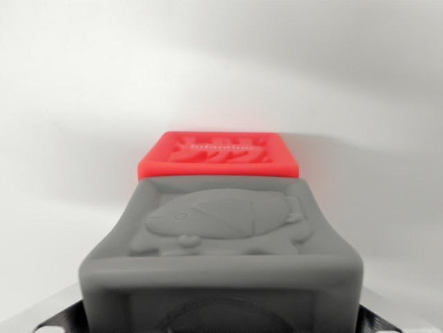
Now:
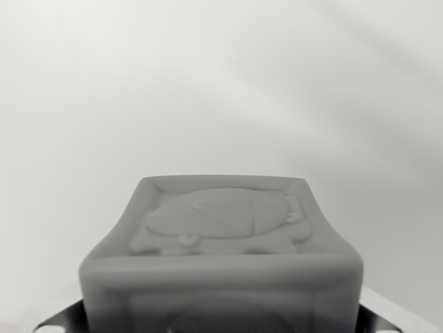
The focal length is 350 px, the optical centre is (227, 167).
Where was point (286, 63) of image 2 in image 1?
out of view
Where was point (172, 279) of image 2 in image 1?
moved
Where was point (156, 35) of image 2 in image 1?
out of view
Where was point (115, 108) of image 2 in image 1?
out of view
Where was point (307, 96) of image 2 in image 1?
out of view
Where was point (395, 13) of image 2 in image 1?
out of view
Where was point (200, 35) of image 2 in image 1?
out of view
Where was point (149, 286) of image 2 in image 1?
moved
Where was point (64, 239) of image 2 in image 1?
out of view
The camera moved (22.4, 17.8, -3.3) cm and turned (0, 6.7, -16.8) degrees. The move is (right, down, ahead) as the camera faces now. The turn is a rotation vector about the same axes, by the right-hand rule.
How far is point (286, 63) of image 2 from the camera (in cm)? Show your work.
Same point in image 1: out of view, so can't triangulate
Depth ≈ 23.8 cm
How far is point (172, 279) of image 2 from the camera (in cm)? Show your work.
Same point in image 1: it moved, so can't triangulate
Depth ≈ 7.2 cm
